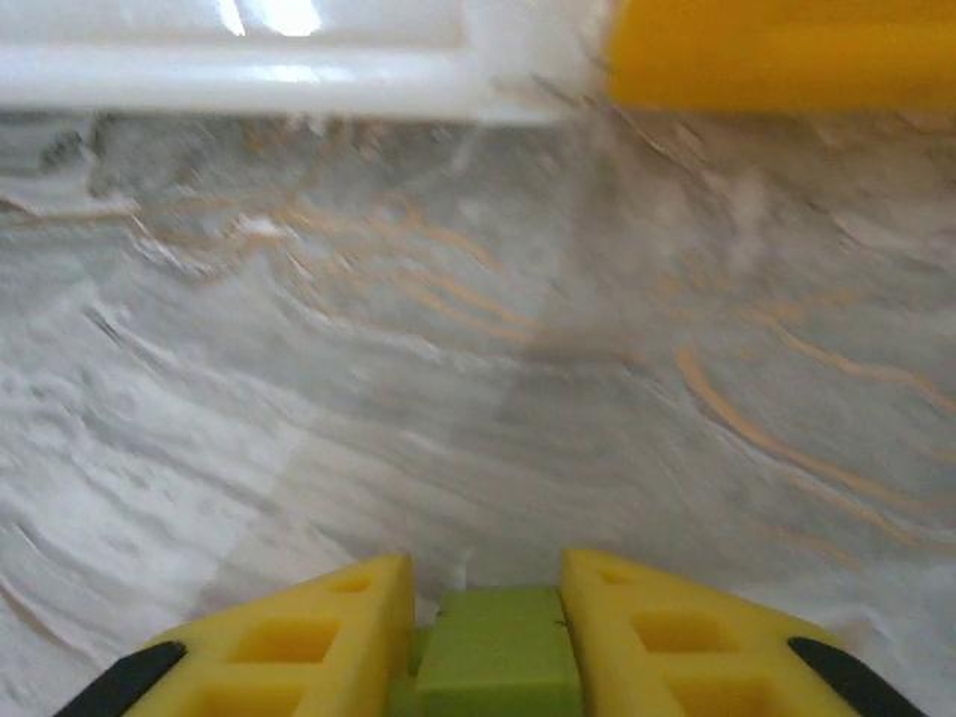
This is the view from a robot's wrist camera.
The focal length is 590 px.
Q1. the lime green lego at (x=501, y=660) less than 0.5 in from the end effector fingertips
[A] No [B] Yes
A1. A

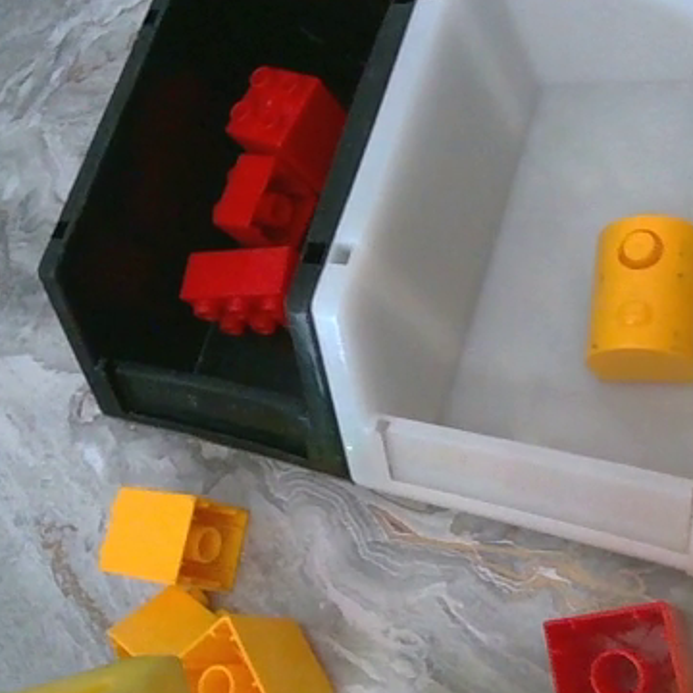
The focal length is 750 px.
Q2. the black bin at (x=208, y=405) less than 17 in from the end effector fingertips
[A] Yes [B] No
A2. A

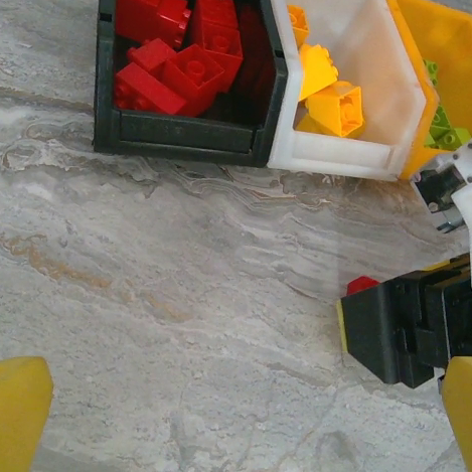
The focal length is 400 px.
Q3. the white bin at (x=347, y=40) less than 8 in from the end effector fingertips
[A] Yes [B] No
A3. B

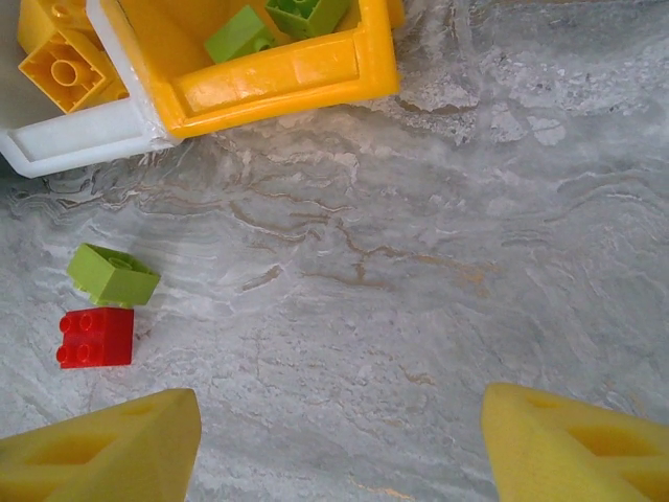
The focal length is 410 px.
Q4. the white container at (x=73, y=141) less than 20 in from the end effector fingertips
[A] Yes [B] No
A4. A

